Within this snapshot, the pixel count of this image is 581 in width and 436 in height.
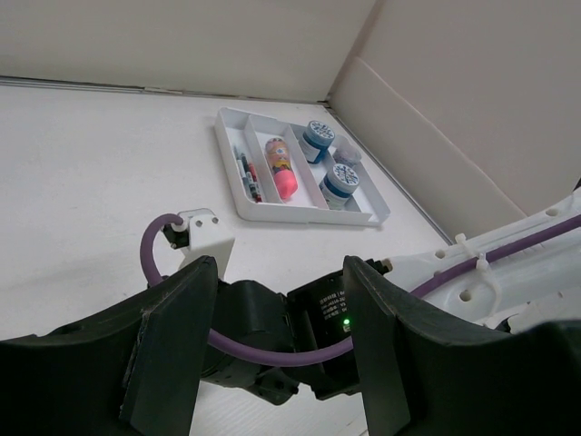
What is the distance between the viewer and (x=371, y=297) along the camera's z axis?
0.316 ft

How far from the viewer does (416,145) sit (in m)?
0.912

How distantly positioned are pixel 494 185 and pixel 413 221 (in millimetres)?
191

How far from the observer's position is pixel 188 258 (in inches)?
12.02

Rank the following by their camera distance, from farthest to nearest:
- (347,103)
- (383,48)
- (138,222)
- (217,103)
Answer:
(347,103)
(383,48)
(217,103)
(138,222)

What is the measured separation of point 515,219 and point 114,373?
872 millimetres

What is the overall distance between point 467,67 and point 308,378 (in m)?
0.799

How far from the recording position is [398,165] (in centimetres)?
95.8

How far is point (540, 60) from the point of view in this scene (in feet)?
2.247

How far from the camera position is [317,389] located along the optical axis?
25.4 cm

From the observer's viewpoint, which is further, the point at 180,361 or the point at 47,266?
the point at 47,266

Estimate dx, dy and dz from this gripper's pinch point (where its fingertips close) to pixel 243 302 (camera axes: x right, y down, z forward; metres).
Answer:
(-0.024, 0.032, 0.063)

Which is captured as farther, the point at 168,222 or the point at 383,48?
the point at 383,48

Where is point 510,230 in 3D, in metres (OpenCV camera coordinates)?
(0.157, 0.005, 0.254)

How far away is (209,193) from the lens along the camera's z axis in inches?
23.38

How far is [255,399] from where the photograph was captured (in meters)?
0.408

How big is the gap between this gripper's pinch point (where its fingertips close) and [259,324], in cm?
7.5

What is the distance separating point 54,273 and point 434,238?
727 millimetres

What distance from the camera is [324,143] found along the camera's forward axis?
75.5 cm

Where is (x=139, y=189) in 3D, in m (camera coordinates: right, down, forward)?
(-0.233, -0.051, 0.535)

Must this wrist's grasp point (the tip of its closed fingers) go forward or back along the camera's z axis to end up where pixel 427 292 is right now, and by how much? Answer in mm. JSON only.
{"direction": "forward", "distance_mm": 96}

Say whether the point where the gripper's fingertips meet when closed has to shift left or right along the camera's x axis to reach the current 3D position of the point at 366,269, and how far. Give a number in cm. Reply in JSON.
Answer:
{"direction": "right", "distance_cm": 3.1}

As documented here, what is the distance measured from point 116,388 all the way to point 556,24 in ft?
2.911

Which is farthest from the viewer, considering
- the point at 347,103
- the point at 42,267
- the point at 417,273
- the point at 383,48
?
the point at 347,103

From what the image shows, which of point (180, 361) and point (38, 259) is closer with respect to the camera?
point (180, 361)

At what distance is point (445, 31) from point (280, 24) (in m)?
0.379

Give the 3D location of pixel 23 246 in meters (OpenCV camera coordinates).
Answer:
(-0.312, 0.027, 0.406)
